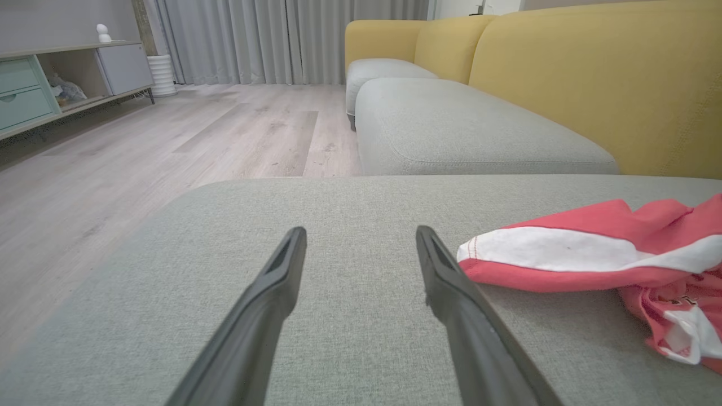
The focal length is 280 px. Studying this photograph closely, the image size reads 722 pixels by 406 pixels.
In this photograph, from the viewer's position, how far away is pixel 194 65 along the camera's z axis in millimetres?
3142

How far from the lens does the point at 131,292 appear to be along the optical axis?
230mm

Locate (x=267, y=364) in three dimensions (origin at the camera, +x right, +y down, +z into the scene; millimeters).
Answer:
(-23, 37, 67)

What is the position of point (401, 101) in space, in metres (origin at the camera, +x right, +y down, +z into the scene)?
(0.137, -0.377, 0.912)

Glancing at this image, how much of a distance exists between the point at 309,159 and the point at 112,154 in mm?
1076

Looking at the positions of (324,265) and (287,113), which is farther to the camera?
(287,113)

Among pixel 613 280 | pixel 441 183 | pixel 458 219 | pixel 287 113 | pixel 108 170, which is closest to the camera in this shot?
pixel 613 280

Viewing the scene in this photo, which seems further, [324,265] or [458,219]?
[458,219]

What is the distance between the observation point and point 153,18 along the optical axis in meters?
2.79

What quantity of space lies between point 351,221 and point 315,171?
1012 mm

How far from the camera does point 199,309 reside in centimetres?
21.1

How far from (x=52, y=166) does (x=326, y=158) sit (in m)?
1.38

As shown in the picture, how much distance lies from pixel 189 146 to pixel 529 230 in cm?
176.4

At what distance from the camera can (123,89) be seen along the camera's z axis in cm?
198.6

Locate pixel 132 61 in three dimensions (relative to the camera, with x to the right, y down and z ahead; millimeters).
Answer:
(-1787, -1207, 2072)

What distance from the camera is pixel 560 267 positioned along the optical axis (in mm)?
193

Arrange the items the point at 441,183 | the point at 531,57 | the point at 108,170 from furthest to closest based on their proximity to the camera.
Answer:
1. the point at 108,170
2. the point at 531,57
3. the point at 441,183

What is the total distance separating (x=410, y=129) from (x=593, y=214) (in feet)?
1.72

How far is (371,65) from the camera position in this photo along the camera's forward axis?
2.01 m

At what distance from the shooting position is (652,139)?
1.934 ft

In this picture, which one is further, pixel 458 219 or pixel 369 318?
pixel 458 219

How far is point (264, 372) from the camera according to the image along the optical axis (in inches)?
2.55

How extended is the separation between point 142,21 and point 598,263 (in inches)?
138.74
